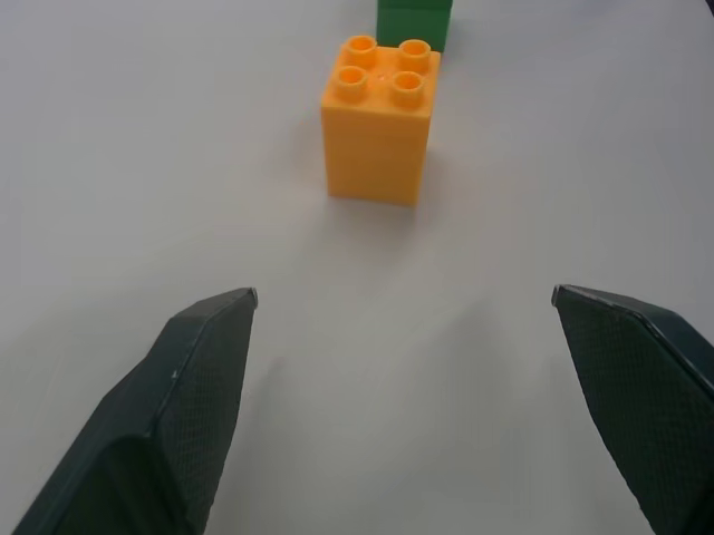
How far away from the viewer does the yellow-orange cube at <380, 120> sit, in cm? Approx. 13 cm
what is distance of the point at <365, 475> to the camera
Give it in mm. Approx. 101 mm
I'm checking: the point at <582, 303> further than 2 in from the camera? Yes
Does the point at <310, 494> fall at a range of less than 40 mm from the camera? No
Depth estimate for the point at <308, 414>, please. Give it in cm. Approx. 11 cm
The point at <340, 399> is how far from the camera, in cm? Approx. 11 cm
